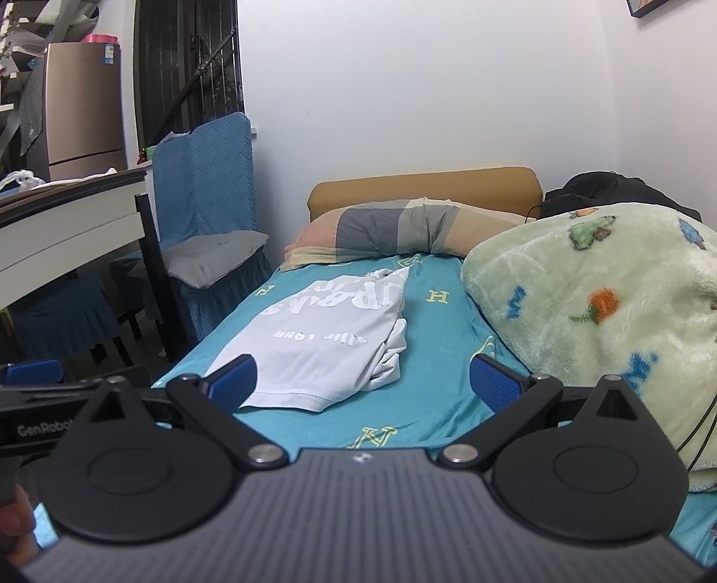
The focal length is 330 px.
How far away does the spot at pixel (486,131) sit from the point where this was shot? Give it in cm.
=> 109.0 cm
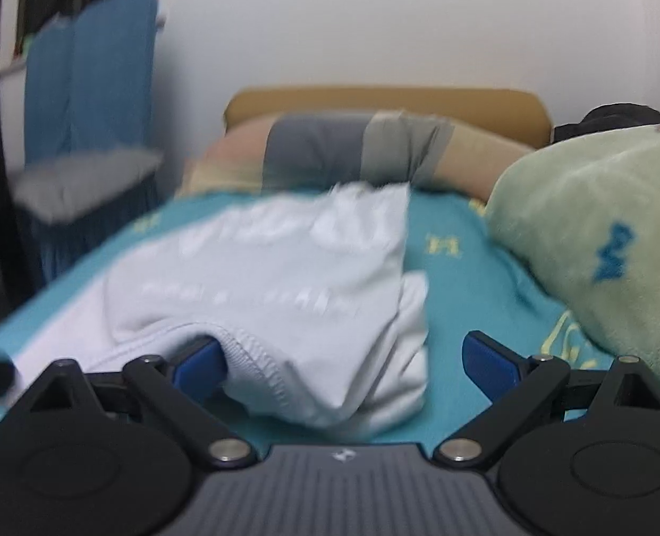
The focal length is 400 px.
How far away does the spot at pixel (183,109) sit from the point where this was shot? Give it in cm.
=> 110.7 cm
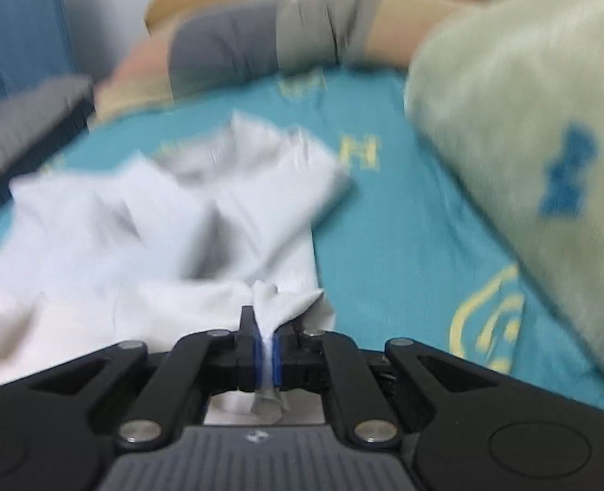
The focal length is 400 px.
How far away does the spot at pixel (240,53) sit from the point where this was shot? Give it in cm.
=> 54.4 cm
